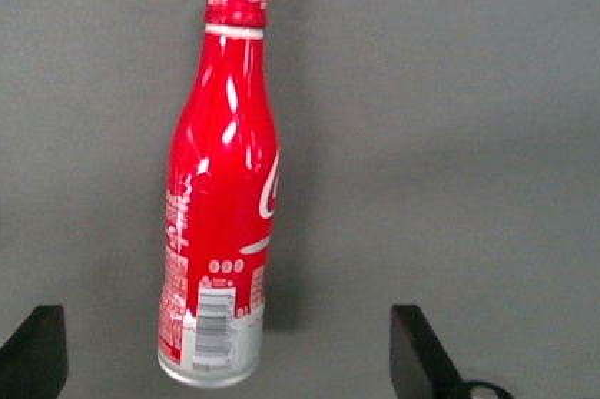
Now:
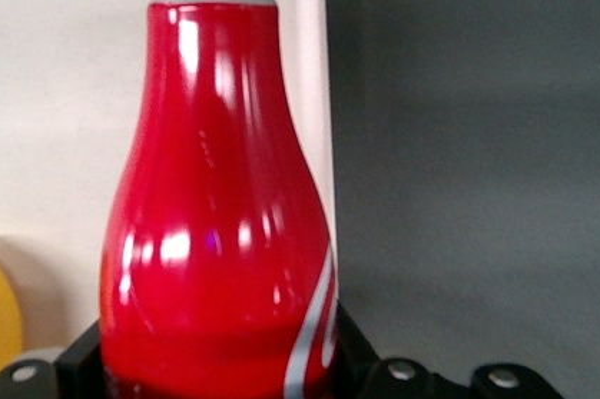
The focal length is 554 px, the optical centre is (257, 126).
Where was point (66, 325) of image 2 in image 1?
out of view
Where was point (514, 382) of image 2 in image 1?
on the gripper
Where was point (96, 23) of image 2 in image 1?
out of view
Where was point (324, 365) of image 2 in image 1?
on the gripper
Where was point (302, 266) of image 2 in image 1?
moved
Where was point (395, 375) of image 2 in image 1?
on the gripper
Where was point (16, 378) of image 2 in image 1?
on the gripper
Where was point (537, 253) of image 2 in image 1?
out of view
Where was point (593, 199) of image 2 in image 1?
out of view
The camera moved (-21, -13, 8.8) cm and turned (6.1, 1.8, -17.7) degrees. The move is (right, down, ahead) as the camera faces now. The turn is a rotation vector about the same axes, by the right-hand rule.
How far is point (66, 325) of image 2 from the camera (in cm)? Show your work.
Same point in image 1: out of view, so can't triangulate
Depth: about 19.9 cm
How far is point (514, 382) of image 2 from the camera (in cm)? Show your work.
Same point in image 1: it moves with the camera, so can't triangulate
Depth: about 9.8 cm
